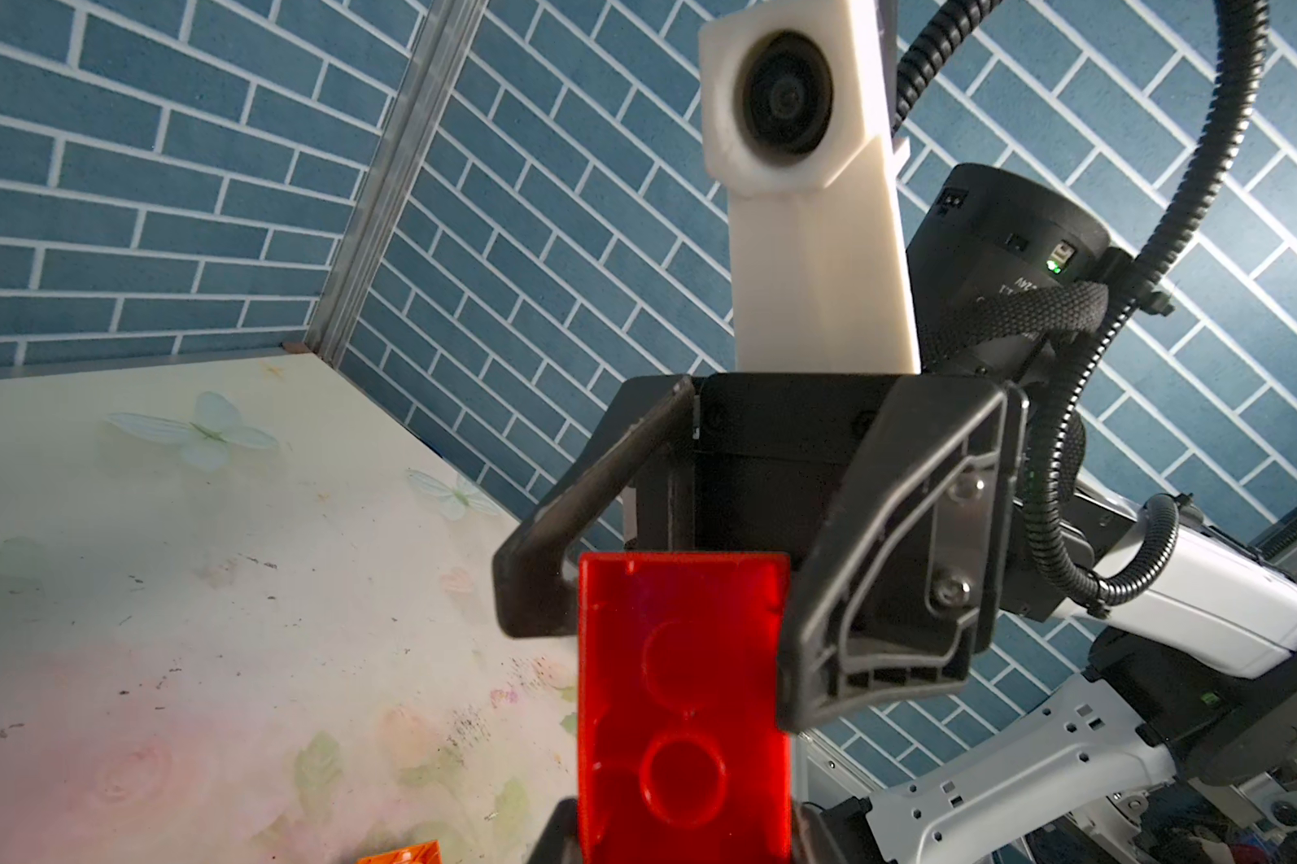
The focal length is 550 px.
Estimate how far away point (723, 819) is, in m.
0.076
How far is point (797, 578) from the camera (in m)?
0.089
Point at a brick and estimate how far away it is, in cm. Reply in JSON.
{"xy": [686, 735], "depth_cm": 7.7}
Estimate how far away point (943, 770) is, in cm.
43.0
